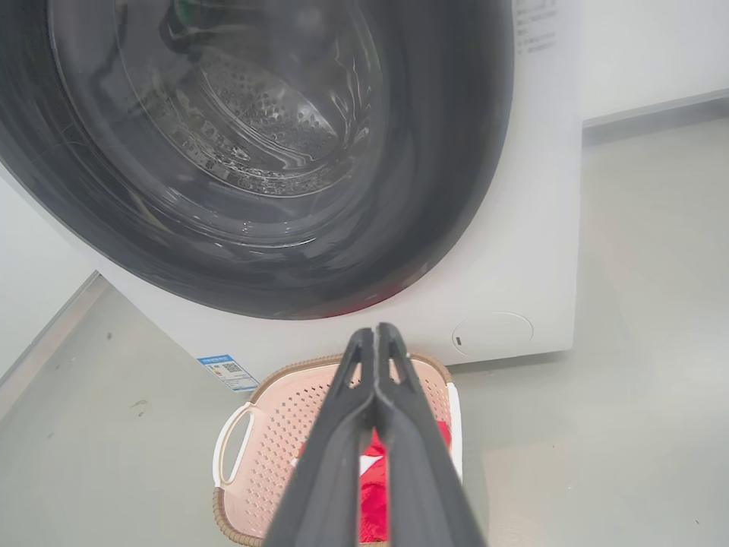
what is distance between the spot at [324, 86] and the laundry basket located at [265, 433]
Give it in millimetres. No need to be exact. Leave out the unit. 405
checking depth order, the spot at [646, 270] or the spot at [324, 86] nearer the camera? spot at [324, 86]
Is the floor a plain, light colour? Yes, the floor is a plain light grey.
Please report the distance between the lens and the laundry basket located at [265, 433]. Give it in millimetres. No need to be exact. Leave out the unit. 465
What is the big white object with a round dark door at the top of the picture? It is a front-loading washing machine.
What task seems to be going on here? The gripper seems to be moving laundry between the basket and the washing machine.
